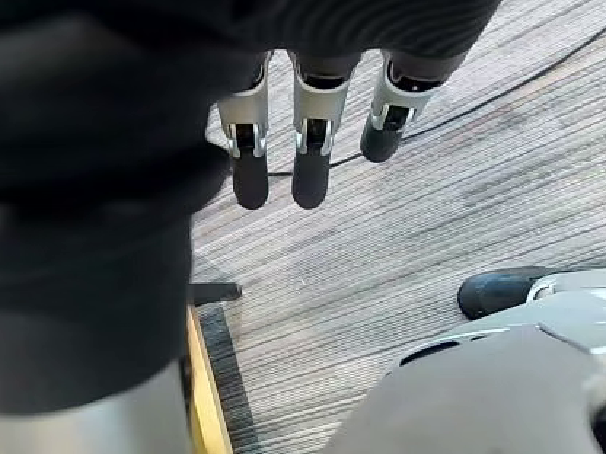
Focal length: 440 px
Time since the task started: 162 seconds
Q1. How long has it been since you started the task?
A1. It has been 162 seconds since I started the task.

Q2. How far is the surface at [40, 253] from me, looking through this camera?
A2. 4.8cm

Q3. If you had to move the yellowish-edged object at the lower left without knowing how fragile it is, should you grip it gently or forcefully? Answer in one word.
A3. Gently

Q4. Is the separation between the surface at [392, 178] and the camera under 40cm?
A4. no

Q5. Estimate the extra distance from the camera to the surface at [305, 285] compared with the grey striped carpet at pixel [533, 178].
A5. 11.5cm

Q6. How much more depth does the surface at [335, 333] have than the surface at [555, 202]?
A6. 10.1cm

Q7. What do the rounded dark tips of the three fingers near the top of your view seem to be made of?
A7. Black rubber or plastic

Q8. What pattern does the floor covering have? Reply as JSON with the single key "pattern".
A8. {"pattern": "striped"}

